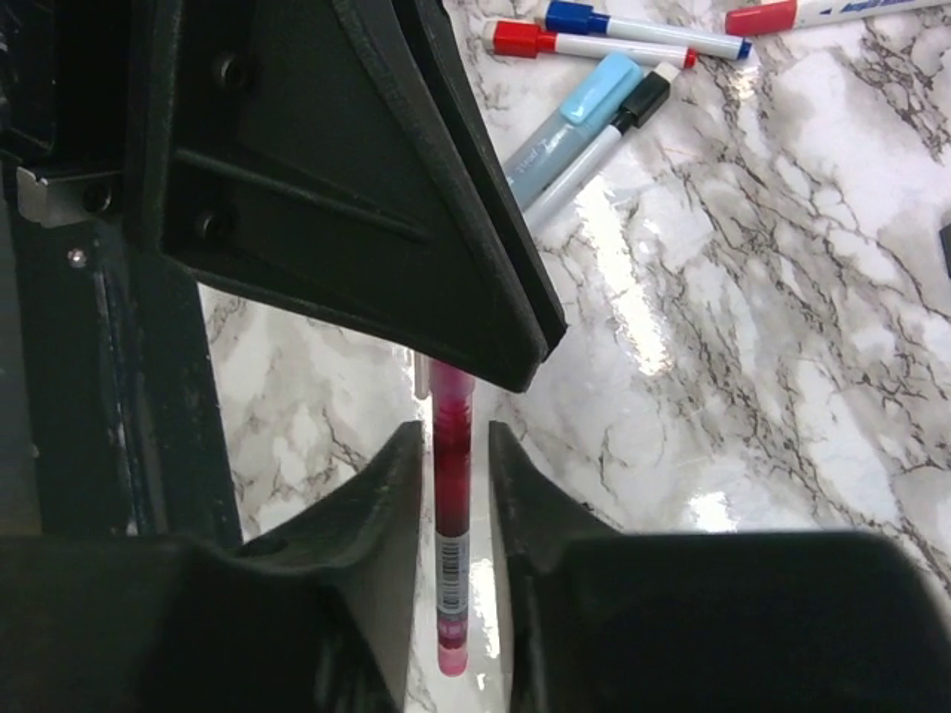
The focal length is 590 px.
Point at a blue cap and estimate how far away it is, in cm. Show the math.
Location: (605, 88)
Opposite edges: (574, 124), (632, 62)
Apparent size = √((632 − 574)² + (124 − 62)²) = 85 px
Real size ≈ 4.2 cm
Depth = focal length × real size / apparent size = 590 × 4.2 / 85 = 29.2 cm
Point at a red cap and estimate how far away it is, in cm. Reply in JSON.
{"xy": [507, 37], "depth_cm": 30.7}
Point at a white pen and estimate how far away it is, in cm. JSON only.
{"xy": [651, 92], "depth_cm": 28.4}
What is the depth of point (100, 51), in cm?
10.1
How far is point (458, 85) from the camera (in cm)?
12.3
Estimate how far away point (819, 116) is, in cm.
27.6
